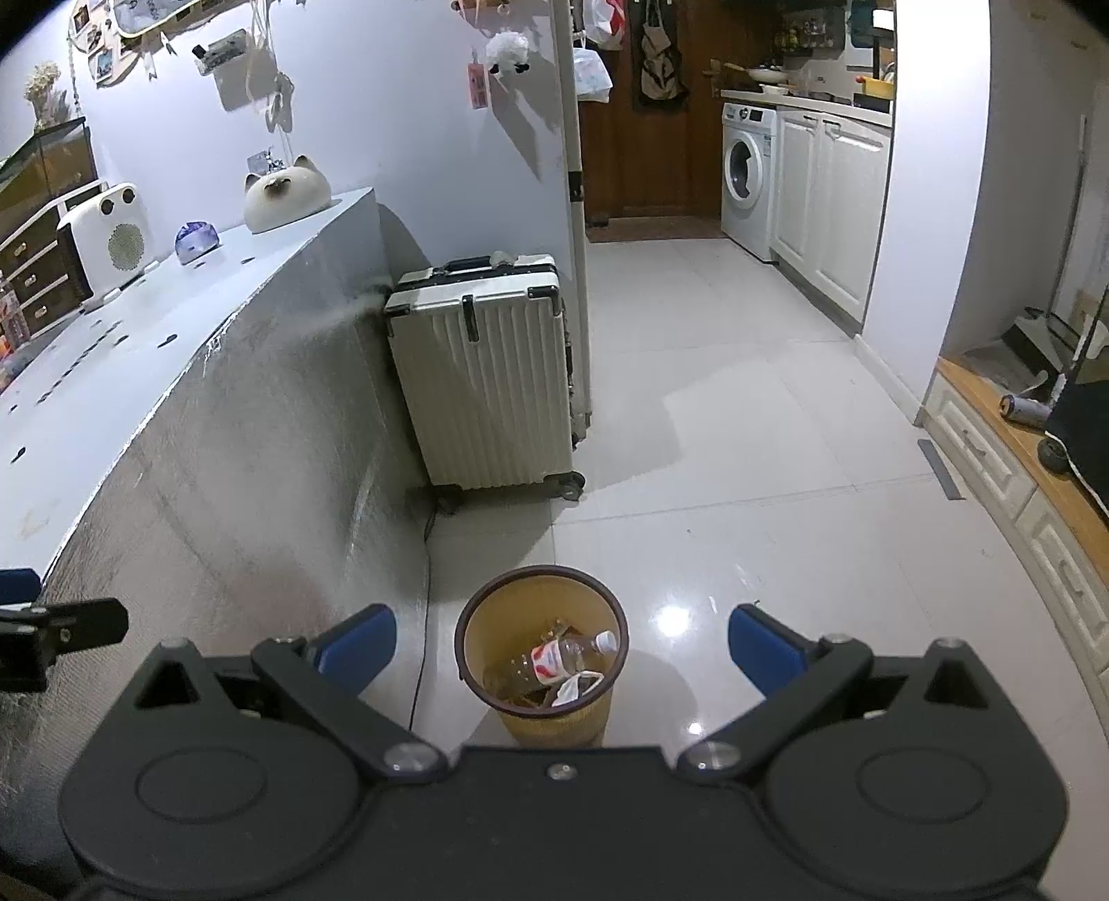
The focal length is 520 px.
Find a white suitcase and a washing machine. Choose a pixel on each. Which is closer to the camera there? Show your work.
White suitcase: pixel (484, 374), depth ≈ 99.8 cm
Washing machine: pixel (749, 177), depth ≈ 217.3 cm
Compare the depths: 99.8 < 217.3
Closer to the camera: white suitcase
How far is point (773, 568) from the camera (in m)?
1.054
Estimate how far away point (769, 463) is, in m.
1.293
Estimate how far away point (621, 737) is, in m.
0.822
